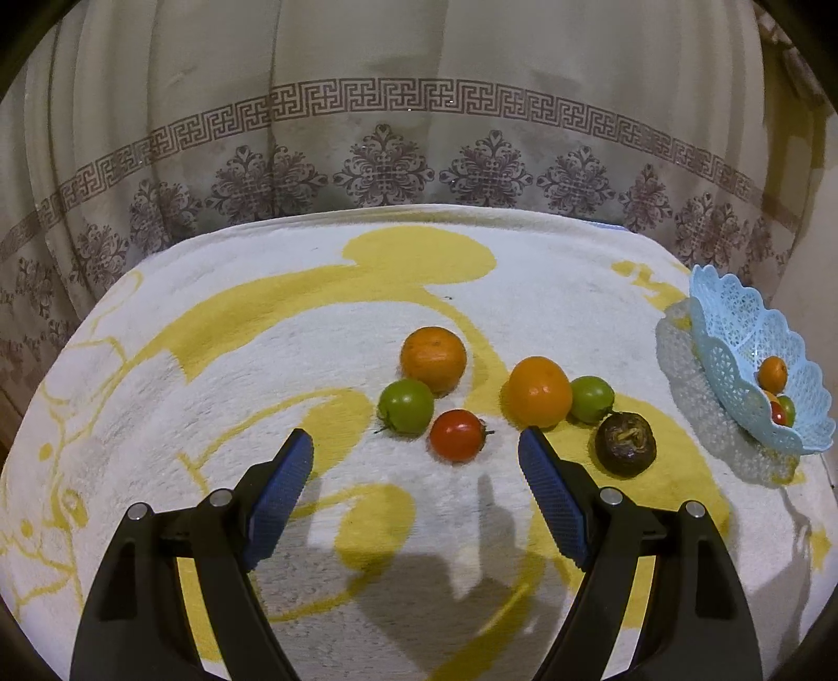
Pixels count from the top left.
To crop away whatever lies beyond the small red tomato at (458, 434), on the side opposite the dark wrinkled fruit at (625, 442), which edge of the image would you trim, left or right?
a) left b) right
a)
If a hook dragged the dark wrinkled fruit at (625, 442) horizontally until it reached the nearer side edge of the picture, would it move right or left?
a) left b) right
b)
